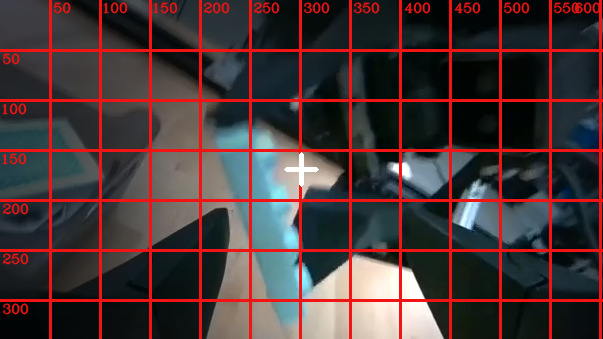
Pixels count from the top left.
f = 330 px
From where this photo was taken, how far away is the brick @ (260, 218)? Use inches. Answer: 3.6
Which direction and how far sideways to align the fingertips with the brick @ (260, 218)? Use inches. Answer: left by 0.7
